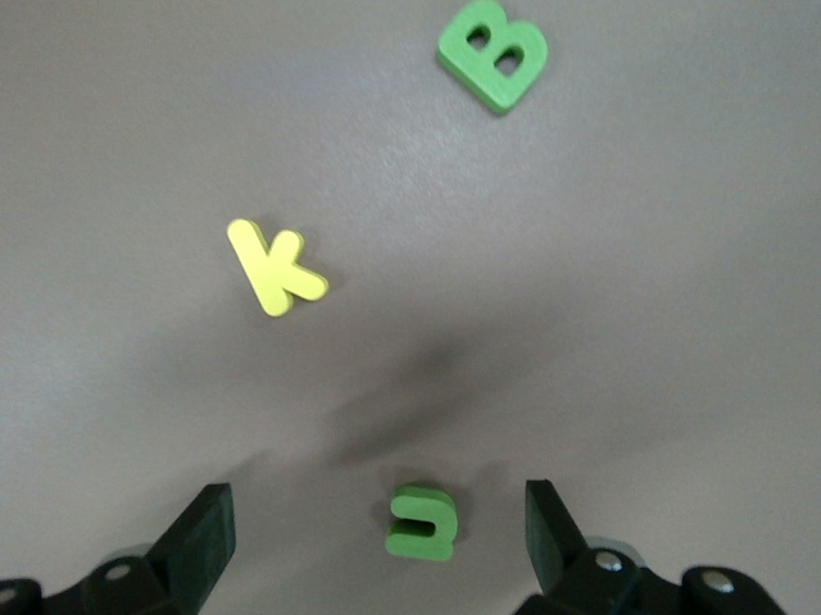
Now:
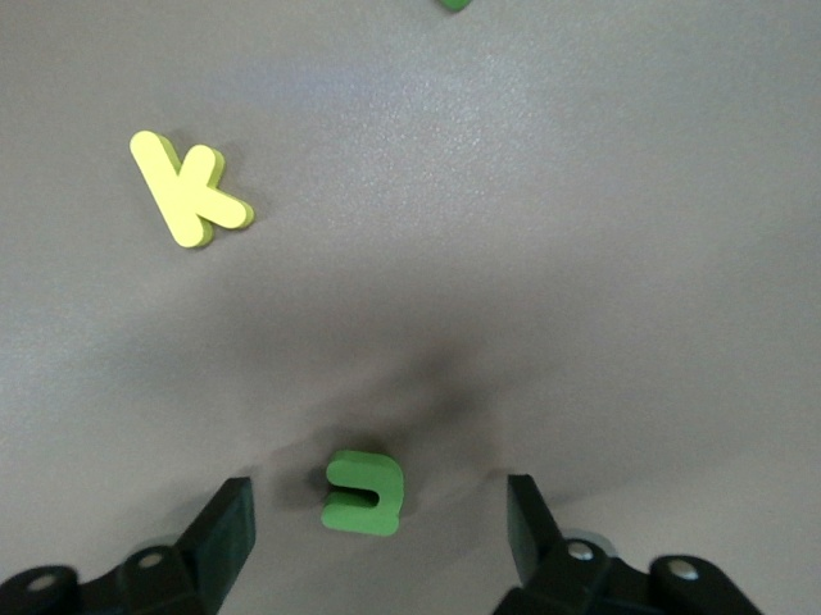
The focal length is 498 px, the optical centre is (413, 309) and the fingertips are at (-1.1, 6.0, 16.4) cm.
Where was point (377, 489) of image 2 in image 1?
[434, 521]
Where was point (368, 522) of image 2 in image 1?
[427, 549]
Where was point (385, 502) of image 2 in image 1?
[441, 532]
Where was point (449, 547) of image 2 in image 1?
[495, 569]
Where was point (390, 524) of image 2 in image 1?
[446, 551]
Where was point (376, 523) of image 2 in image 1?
[433, 550]
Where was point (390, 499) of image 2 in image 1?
[445, 528]
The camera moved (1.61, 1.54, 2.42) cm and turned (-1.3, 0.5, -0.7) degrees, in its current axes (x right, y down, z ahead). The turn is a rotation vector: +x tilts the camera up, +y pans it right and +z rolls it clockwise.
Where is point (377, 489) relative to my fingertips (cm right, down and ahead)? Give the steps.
Match in image 1: (434, 521)
Lens distortion: small
Corrected for the turn = (434, 521) rotated by (1.3, -0.5, 0.7) degrees = (427, 508)
Shift in x = 427 - 377 = 50 px
Pixels from centre = 427 - 413 = 14 px
Depth = (focal length × move right - pixels from centre × move ahead) / shift = (498 × 1.61 - 14 × 2.42) / 50 = (801.78 - 33.88) / 50 = 767.9 / 50 = 15.4 cm
Right of the camera = (x - centre x) × depth / focal length = (377 - 413) × 15.4 / 498 = -1.1 cm
Down from the camera = (y - centre y) × depth / focal length = (489 - 309) × 15.4 / 498 = 5.6 cm
Offset = (right, down, depth) - fingertips = (-1.1, 5.6, 15.4) - (-1.1, 6.0, 16.4) = (0.0, -0.4, -1.0) cm
Between the fingers? yes
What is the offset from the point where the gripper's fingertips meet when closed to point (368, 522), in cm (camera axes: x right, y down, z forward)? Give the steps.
Match in image 1: (427, 549)
Lens distortion: small
Corrected for the turn = (427, 549) rotated by (1.3, -0.5, 0.7) degrees = (420, 535)
Shift in x = 420 - 368 = 52 px
Pixels from centre = 420 - 413 = 7 px
Depth = (focal length × move right - pixels from centre × move ahead) / shift = (498 × 1.61 - 7 × 2.42) / 52 = (801.78 - 16.94) / 52 = 784.84 / 52 = 15.1 cm
Right of the camera = (x - centre x) × depth / focal length = (368 - 413) × 15.1 / 498 = -1.4 cm
Down from the camera = (y - centre y) × depth / focal length = (522 - 309) × 15.1 / 498 = 6.5 cm
Offset = (right, down, depth) - fingertips = (-1.4, 6.5, 15.1) - (-1.1, 6.0, 16.4) = (-0.3, 0.5, -1.3) cm
Between the fingers? yes
